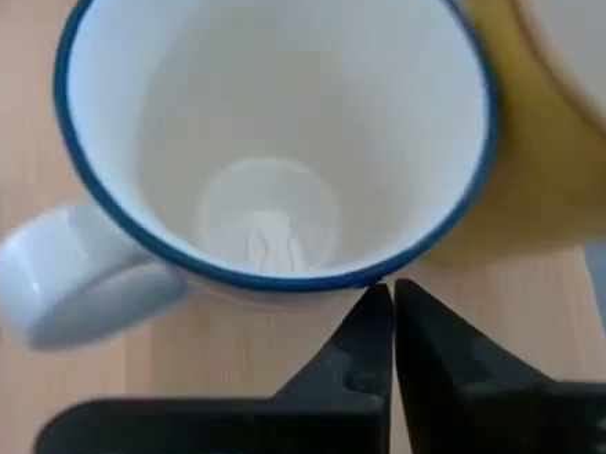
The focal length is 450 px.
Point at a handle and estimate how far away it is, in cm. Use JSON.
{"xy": [76, 283], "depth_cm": 11.0}
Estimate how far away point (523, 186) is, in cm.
12.5
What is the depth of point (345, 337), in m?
0.075
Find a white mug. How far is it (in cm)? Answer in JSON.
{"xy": [276, 109], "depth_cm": 13.9}
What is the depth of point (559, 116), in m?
0.100
